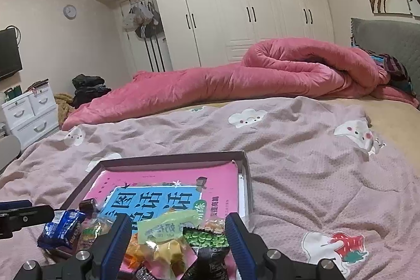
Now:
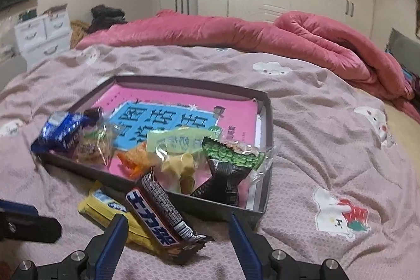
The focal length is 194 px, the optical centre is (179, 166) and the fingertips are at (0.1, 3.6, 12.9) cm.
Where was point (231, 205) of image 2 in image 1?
out of view
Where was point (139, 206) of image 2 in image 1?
out of view
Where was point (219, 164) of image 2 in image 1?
[200, 250]
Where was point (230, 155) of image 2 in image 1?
[210, 238]
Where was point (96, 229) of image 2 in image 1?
out of view
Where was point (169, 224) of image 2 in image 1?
out of view
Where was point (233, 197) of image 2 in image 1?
[219, 273]
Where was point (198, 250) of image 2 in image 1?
out of view
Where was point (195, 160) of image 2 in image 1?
[182, 244]
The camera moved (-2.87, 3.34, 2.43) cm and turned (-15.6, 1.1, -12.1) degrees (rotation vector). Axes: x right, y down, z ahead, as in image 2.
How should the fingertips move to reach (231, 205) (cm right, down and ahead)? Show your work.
In image 1: out of view, so can't triangulate
Depth ≈ 14.9 cm
Right of the camera = (x - centre x) * depth / focal length = (231 - 179) * 14.9 / 194 = 4.0 cm
Down from the camera = (y - centre y) * depth / focal length = (205 - 166) * 14.9 / 194 = 3.0 cm
Offset = (right, down, depth) - fingertips = (4.0, 3.0, 14.9) - (0.1, 3.6, 12.9) = (3.9, -0.6, 2.0) cm
Is that point where the fingertips would close? no
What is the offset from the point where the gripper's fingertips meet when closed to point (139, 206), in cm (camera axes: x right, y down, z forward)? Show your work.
In image 1: out of view, so can't triangulate
Depth ≈ 14.8 cm
Right of the camera = (x - centre x) * depth / focal length = (139 - 179) * 14.8 / 194 = -3.1 cm
Down from the camera = (y - centre y) * depth / focal length = (206 - 166) * 14.8 / 194 = 3.1 cm
Offset = (right, down, depth) - fingertips = (-3.1, 3.1, 14.8) - (0.1, 3.6, 12.9) = (-3.2, -0.5, 1.9) cm
Is that point where the fingertips would close? no
